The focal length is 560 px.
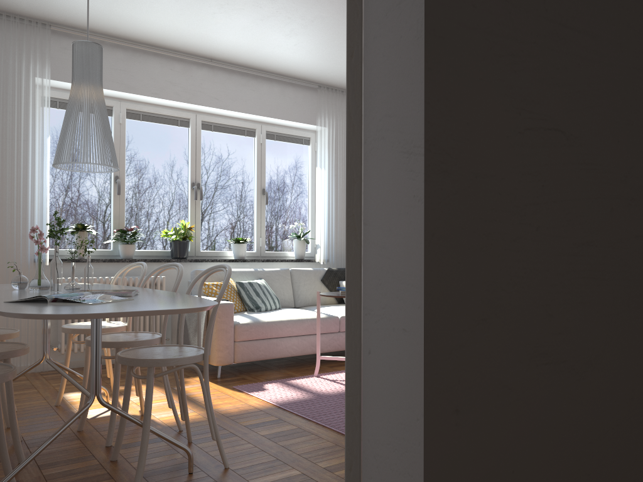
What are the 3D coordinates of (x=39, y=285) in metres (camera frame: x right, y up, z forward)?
(-1.48, -0.18, 2.92)

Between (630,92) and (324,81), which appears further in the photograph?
(324,81)

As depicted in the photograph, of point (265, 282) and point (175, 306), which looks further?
point (265, 282)

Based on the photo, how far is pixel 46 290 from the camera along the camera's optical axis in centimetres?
293

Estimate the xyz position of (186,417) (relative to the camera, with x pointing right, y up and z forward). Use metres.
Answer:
(-0.68, -0.84, 2.81)

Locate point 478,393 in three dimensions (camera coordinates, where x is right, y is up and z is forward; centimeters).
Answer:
(18, -16, 64)

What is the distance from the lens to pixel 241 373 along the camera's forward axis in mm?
4586

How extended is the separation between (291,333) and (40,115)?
8.99 ft

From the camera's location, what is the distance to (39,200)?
180 inches

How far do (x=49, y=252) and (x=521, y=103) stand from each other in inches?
195

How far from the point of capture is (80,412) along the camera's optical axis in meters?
2.26

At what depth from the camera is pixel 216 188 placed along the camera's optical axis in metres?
5.84

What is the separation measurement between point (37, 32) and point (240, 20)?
1656mm

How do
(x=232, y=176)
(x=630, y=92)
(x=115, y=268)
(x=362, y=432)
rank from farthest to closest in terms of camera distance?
(x=232, y=176) > (x=115, y=268) > (x=630, y=92) > (x=362, y=432)

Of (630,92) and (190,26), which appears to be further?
(190,26)

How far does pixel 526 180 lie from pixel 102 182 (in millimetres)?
5064

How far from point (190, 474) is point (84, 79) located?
1.85 meters

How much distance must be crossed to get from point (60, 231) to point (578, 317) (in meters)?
2.68

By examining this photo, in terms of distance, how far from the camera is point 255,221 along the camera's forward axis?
6090mm

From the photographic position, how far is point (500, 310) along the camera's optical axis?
2.17 ft

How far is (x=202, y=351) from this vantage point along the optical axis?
2.60 metres

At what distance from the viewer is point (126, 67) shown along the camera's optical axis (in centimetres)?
506

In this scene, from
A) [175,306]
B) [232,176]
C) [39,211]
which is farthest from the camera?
[232,176]
